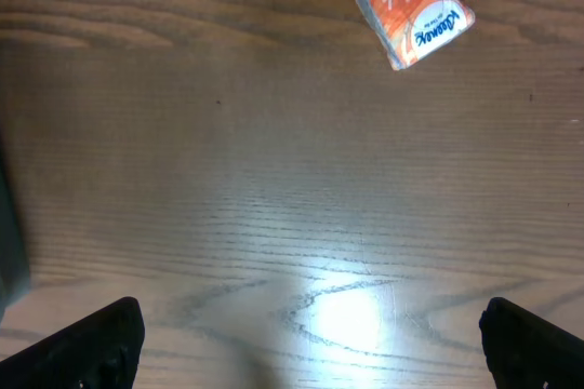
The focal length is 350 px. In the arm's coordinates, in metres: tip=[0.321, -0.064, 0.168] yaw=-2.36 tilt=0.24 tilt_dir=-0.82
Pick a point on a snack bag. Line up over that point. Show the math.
Snack bag: pixel (415, 25)
Spot straight below the gripper: (306, 189)
Offset right in the picture ≈ 0.065 m
Offset up in the picture ≈ 0.108 m
Picture right, in the arm's axes = (cos(yaw), sin(yaw)) = (cos(-2.36), sin(-2.36)) = (-0.710, -0.704)
Picture up, in the arm's axes = (-sin(yaw), cos(yaw)) = (0.704, -0.710)
Move = offset right * picture right + offset up * picture up = 0.065 * (-0.710, -0.704) + 0.108 * (0.704, -0.710) = (0.030, -0.122) m
Goal = tip + move = (0.321, -0.064) + (0.030, -0.122) = (0.351, -0.186) m
Length of the move = sqrt(0.030^2 + (-0.122)^2) = 0.126 m
Lined up before the move (within 0.02 m)? 0.126 >= 0.02, so no
